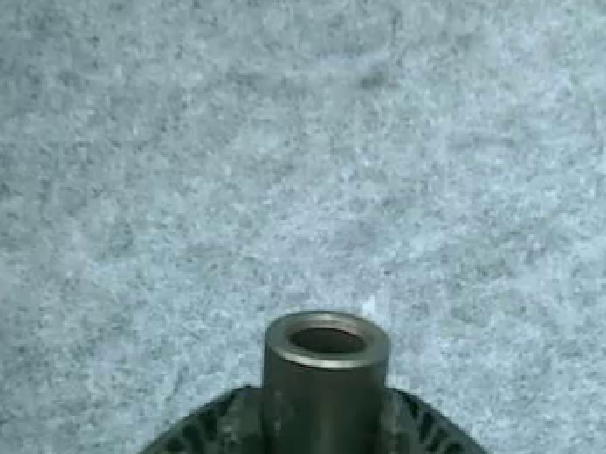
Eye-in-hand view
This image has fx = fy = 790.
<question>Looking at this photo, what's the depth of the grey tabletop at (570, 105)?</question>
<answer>172 millimeters.</answer>
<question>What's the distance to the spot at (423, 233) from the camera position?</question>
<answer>174 millimeters.</answer>
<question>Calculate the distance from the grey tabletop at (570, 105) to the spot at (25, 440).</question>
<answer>146 millimeters.</answer>
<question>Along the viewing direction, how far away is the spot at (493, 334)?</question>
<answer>169 millimeters.</answer>
